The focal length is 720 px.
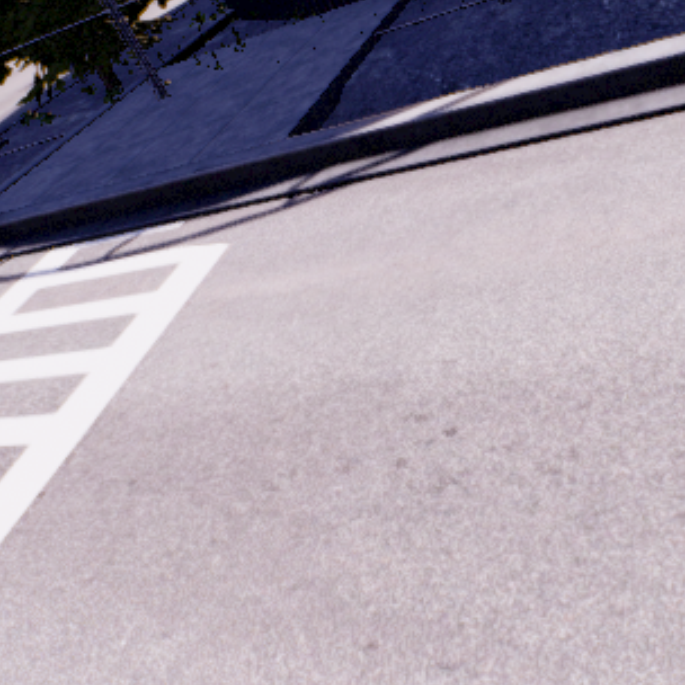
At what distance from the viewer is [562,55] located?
722 centimetres

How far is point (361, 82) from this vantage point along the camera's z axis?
8212mm

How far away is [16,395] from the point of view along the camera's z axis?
19.3 ft

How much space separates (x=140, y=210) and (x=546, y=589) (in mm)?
6435

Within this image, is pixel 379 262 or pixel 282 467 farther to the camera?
pixel 379 262

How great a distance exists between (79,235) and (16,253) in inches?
39.7

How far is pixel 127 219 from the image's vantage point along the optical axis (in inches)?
310

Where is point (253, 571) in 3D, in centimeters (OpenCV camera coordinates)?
(-39, 104, 342)

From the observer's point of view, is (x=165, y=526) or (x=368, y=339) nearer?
(x=165, y=526)

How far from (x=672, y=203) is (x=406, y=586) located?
2.79 meters

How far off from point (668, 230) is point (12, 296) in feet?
20.9

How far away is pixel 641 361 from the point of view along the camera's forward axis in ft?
10.9

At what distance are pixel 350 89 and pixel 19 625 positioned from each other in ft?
21.1

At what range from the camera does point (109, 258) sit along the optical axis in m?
7.41

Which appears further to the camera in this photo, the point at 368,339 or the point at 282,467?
the point at 368,339

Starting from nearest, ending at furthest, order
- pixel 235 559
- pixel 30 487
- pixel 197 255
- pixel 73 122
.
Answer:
pixel 235 559 < pixel 30 487 < pixel 197 255 < pixel 73 122

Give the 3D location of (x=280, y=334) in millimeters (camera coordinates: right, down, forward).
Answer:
(-392, -63, 4916)

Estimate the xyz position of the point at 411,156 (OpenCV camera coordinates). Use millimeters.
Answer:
(614, -1609, 6118)

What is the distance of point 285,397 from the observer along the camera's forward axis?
14.3 feet

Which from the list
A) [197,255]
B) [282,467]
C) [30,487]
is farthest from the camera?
[197,255]

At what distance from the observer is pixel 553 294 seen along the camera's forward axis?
13.1 ft

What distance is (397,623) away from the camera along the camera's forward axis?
288 centimetres

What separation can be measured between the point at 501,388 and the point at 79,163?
799 cm
